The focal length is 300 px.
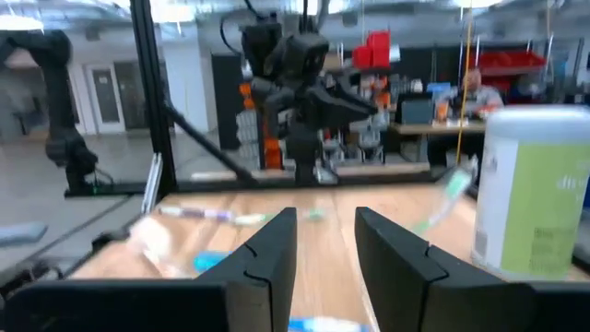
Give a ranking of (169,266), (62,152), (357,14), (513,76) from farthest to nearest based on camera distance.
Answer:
(357,14) → (513,76) → (62,152) → (169,266)

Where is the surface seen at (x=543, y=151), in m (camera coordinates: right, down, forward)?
(0.266, -0.018, 0.319)

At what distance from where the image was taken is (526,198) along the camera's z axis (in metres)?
0.338

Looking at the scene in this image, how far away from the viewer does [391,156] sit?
93.44 inches

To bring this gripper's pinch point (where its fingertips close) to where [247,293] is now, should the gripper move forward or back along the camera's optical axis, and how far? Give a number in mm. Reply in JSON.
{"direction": "back", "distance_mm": 67}

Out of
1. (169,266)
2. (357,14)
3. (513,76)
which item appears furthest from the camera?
(357,14)

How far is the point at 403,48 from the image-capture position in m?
4.222

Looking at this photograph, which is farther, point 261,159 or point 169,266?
point 261,159

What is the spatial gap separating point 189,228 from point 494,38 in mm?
4970

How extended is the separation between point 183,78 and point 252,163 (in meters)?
2.602

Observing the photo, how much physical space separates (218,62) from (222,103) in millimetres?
508

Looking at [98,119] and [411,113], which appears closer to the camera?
[411,113]

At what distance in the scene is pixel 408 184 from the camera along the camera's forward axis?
74.4 cm

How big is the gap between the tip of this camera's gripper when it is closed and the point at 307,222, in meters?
0.468

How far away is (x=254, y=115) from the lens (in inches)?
101.42

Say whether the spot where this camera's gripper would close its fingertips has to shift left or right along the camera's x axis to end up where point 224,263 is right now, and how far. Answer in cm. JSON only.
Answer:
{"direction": "left", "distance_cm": 2.6}

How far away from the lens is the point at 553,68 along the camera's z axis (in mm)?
3877

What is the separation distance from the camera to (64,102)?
0.720 metres

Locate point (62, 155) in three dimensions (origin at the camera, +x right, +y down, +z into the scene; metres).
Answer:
(-0.567, -0.032, 0.718)

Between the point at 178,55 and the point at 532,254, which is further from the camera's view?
the point at 178,55

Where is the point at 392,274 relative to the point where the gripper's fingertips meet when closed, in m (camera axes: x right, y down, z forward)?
(0.013, 0.008, -0.035)

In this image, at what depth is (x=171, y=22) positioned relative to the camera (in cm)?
437.7

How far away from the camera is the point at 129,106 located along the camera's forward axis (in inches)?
176.31

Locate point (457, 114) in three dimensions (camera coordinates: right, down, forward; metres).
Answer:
(1.267, -0.421, 2.338)

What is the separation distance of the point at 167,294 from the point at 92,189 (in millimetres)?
903

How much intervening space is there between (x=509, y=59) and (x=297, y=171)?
419.1 centimetres

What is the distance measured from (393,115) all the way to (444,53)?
263.8cm
